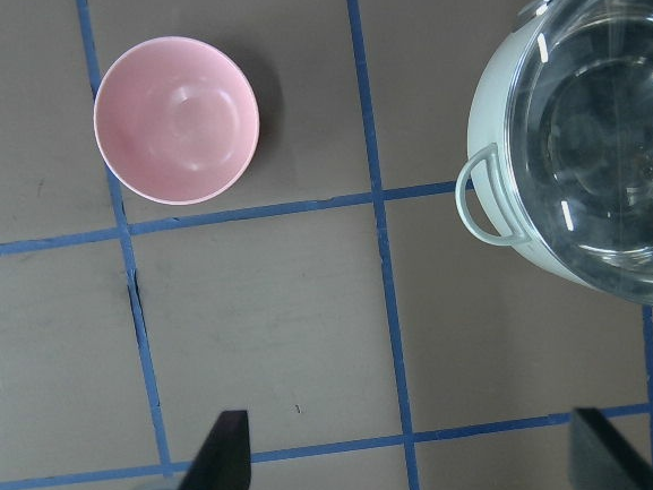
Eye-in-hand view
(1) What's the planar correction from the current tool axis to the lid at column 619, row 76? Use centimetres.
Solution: 19.7 cm right / 15.8 cm up.
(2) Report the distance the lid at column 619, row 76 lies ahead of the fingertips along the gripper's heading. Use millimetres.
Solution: 287 mm.
